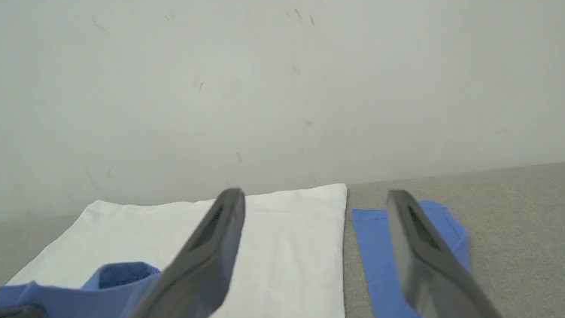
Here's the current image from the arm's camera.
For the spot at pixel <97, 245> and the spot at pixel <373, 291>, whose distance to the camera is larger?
The spot at pixel <97, 245>.
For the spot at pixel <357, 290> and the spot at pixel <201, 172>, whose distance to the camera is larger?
The spot at pixel <201, 172>.
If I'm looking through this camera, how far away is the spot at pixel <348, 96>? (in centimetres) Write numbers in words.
Fifty-six centimetres.
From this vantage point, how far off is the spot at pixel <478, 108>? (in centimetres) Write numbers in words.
Fifty-five centimetres.
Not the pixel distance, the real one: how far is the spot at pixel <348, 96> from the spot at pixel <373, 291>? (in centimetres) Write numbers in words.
Thirty-three centimetres.
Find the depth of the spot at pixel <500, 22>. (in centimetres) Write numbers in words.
Fifty centimetres.
